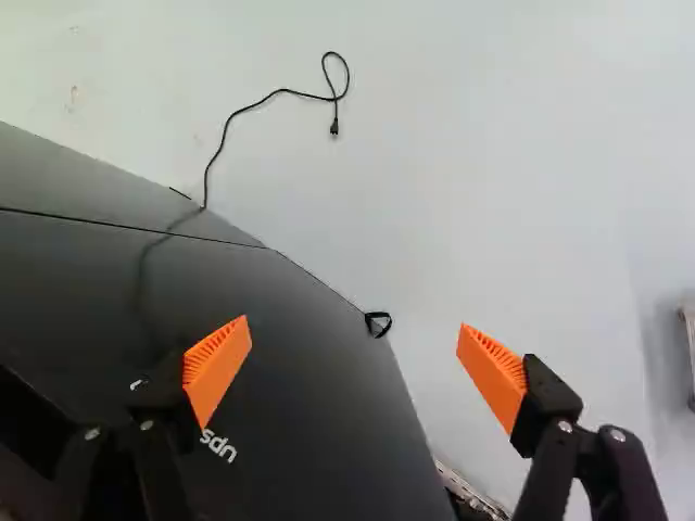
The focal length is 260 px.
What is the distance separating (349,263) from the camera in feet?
2.989

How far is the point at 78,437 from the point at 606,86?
1434 millimetres

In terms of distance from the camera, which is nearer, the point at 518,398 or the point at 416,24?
the point at 518,398

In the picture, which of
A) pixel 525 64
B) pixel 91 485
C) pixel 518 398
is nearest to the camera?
pixel 91 485

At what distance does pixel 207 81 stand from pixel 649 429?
78.84 inches

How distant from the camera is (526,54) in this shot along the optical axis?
87.1cm

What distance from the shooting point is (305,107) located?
89.6 centimetres

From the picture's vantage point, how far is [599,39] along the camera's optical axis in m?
0.859

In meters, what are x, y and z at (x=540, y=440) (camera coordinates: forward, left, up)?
(0.102, -0.072, -0.066)

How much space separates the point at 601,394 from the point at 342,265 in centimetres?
101.6

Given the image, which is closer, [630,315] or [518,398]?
[518,398]

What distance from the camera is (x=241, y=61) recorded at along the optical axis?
892 mm

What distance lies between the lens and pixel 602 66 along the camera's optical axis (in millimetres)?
864

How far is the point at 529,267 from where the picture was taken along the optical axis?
897 millimetres

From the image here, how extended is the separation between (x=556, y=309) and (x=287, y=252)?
0.958m

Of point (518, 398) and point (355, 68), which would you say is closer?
point (518, 398)

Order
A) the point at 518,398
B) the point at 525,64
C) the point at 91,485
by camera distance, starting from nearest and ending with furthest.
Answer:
1. the point at 91,485
2. the point at 518,398
3. the point at 525,64

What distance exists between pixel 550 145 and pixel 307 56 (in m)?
0.890

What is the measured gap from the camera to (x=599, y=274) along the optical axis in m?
0.892

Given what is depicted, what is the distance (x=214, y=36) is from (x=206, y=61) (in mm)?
92

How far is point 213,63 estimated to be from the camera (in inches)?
35.15

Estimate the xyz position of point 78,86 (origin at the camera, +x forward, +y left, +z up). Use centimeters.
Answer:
(90.5, 102.2, 68.6)

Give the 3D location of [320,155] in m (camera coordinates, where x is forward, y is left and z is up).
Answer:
(0.902, 0.127, 0.406)
